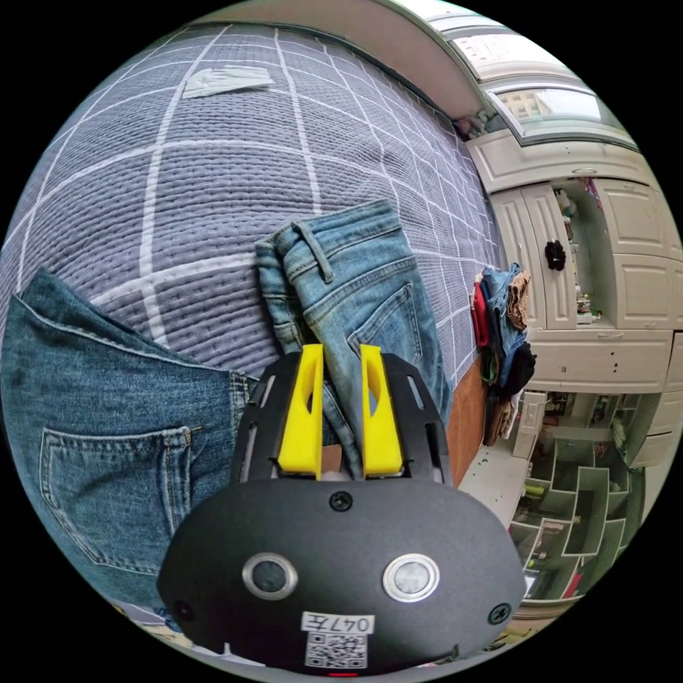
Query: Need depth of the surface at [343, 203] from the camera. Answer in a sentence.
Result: The depth of the surface at [343, 203] is 0.329 m.
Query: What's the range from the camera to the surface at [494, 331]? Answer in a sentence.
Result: Along the camera's viewing axis, the surface at [494, 331] is 0.845 m out.
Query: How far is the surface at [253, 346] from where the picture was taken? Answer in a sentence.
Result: The depth of the surface at [253, 346] is 0.241 m.
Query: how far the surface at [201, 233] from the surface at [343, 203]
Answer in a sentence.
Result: The distance from the surface at [201, 233] to the surface at [343, 203] is 0.265 m.
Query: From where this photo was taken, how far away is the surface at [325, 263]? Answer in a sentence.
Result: From where the picture was taken, the surface at [325, 263] is about 0.246 m away.
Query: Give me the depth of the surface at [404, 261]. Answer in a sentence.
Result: The camera depth at the surface at [404, 261] is 0.358 m.
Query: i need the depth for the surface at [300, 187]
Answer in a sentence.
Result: The estimated depth of the surface at [300, 187] from the camera is 0.271 m.
